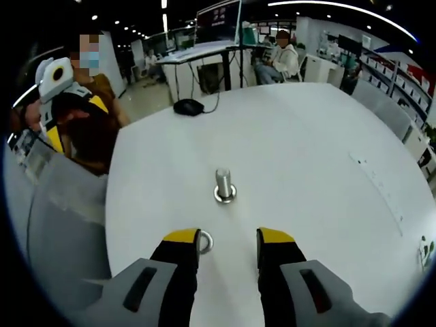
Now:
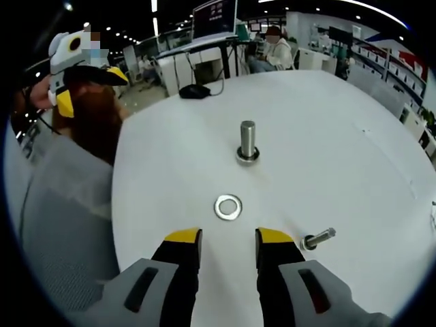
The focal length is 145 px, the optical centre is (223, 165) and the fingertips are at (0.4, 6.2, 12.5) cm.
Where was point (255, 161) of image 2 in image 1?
[232, 200]
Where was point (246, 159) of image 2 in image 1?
[223, 199]
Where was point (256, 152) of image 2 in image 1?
[234, 192]
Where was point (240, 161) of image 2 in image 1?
[218, 199]
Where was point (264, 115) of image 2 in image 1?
[255, 137]
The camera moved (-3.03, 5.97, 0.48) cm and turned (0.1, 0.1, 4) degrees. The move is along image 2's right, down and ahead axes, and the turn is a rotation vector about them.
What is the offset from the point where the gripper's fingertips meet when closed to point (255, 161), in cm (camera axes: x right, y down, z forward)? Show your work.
Match in image 1: (232, 200)
Lens distortion: small
With the camera's turn undone = (232, 200) rotated by (-0.1, -0.1, -4) degrees = (234, 200)
Disparity in y = 200 - 161 = 39 px
Pixels from centre = 200 - 165 = 35 px
Depth = (focal length * move down - pixels from centre * move ahead) / disparity = (145 * 5.97 - 35 * 0.48) / 39 = (865.65 - 16.8) / 39 = 848.85 / 39 = 21.8 cm
Right of the camera = (x - centre x) * depth / focal length = (255 - 223) * 21.8 / 145 = 4.8 cm
Down from the camera = (y - centre y) * depth / focal length = (161 - 165) * 21.8 / 145 = -0.6 cm
Offset = (right, down, depth) - fingertips = (4.8, -0.6, 21.8) - (0.4, 6.2, 12.5) = (4.4, -6.8, 9.3) cm
Between the fingers? no
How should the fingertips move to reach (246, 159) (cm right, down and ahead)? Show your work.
Match in image 1: (223, 199)
Lens distortion: small
With the camera's turn undone = (223, 199) rotated by (-0.1, -0.1, -4) degrees = (225, 199)
Disparity in y = 199 - 159 = 40 px
Pixels from centre = 199 - 165 = 34 px
Depth = (focal length * move down - pixels from centre * move ahead) / disparity = (145 * 5.97 - 34 * 0.48) / 40 = (865.65 - 16.32) / 40 = 849.33 / 40 = 21.2 cm
Right of the camera = (x - centre x) * depth / focal length = (246 - 223) * 21.2 / 145 = 3.4 cm
Down from the camera = (y - centre y) * depth / focal length = (159 - 165) * 21.2 / 145 = -0.9 cm
Offset = (right, down, depth) - fingertips = (3.4, -0.9, 21.2) - (0.4, 6.2, 12.5) = (3.0, -7.1, 8.7) cm
Between the fingers? no
